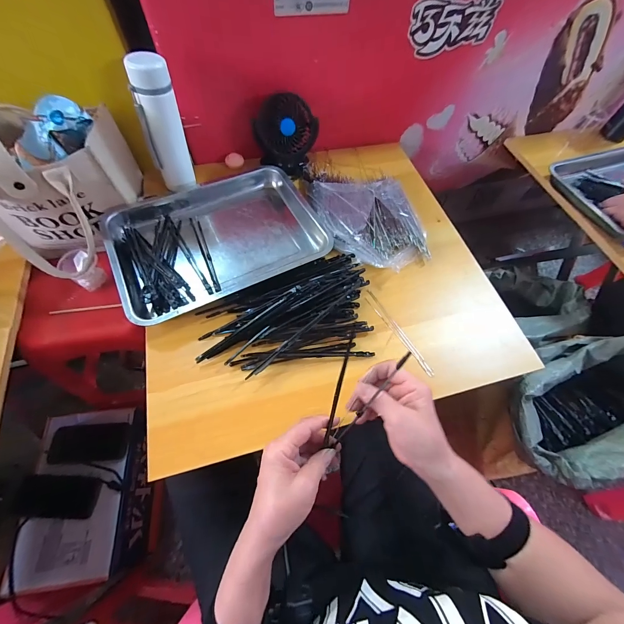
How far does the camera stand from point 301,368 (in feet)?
1.457

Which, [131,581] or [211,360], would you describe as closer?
[211,360]

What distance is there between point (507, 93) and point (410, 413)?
2.735 feet

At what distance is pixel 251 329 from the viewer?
455mm

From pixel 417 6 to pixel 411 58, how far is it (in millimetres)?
78

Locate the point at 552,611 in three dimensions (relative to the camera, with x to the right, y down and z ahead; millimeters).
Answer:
(220, 274, 270)

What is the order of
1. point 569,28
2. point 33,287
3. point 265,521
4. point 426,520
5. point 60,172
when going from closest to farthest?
1. point 265,521
2. point 426,520
3. point 60,172
4. point 33,287
5. point 569,28

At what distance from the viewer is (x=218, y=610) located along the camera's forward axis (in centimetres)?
27.3

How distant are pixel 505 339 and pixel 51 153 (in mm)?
739

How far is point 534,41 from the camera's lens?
62.0cm

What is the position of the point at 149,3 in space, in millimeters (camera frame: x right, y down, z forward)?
(-234, -445, 426)

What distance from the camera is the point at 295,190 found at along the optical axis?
567mm

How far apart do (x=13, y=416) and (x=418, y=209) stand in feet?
3.534

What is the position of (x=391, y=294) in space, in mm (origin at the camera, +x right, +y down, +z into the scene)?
(138, -31, 512)

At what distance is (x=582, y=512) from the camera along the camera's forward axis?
848mm

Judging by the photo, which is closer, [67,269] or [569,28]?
[67,269]

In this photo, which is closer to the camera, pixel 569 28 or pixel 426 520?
pixel 426 520

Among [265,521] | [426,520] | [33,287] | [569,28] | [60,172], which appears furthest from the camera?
[569,28]

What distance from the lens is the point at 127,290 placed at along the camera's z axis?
0.451 meters

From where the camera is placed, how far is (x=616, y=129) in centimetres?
82.0

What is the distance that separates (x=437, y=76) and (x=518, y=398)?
2.182 ft

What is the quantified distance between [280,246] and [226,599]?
1.554 ft

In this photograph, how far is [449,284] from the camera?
0.515 meters
